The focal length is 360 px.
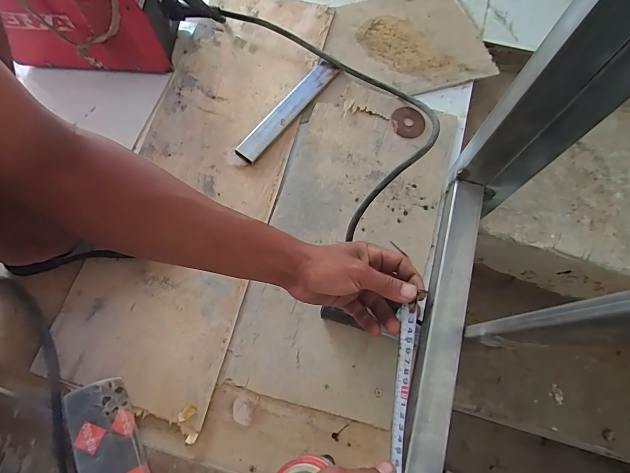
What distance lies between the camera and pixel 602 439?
666mm

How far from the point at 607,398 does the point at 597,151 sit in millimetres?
471

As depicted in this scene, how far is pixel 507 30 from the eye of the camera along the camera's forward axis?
2.145ft

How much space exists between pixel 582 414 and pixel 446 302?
56.3 centimetres

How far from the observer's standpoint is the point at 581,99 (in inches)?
10.70

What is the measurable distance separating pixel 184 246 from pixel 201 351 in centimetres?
18.1

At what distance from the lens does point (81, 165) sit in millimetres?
291

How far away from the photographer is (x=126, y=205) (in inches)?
12.30

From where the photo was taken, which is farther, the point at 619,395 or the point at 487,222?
the point at 619,395

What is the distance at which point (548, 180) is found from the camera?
614 millimetres

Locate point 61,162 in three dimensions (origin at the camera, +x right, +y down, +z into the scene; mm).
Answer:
(-200, -58, 282)

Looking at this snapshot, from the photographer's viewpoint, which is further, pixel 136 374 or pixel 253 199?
pixel 253 199

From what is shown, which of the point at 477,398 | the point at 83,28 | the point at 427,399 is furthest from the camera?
the point at 477,398

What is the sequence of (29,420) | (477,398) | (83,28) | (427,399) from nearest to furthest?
(427,399), (29,420), (83,28), (477,398)

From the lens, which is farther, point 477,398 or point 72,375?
point 477,398

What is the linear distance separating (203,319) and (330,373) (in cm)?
17.8

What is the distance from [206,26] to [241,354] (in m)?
0.567

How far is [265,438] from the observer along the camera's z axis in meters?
0.431

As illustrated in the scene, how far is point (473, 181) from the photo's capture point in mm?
408

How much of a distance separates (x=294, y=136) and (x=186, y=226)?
290 millimetres

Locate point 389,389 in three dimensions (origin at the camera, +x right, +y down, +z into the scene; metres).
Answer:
(0.092, 0.190, 0.442)

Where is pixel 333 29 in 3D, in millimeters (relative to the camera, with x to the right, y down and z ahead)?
(33, -378, 653)

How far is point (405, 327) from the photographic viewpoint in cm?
36.9
